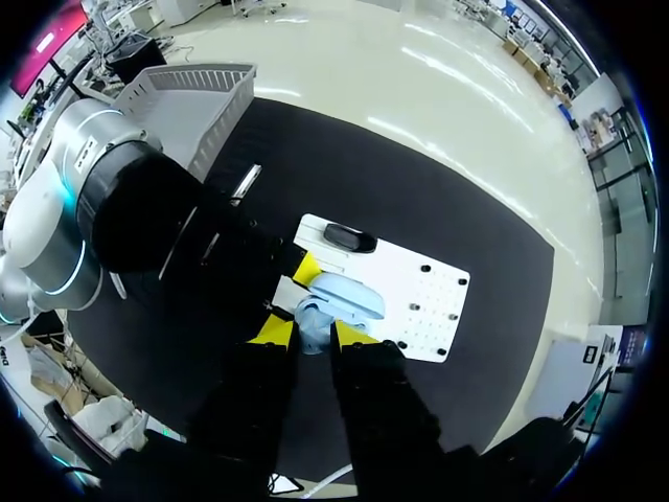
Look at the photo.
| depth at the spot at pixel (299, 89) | 34.7 centimeters. |
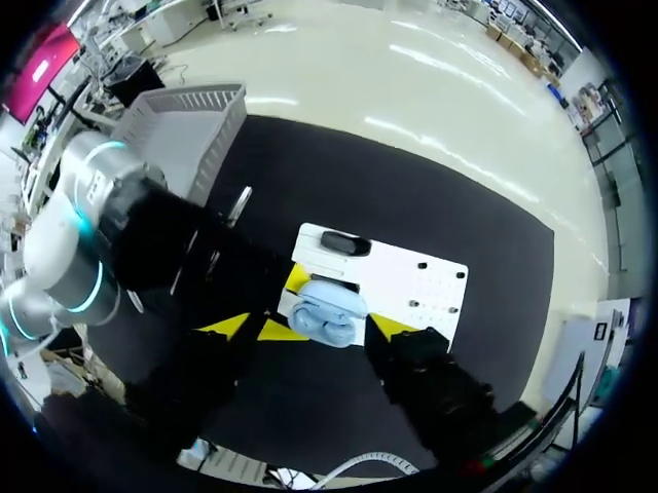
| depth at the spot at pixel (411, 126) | 121.6 centimeters. |
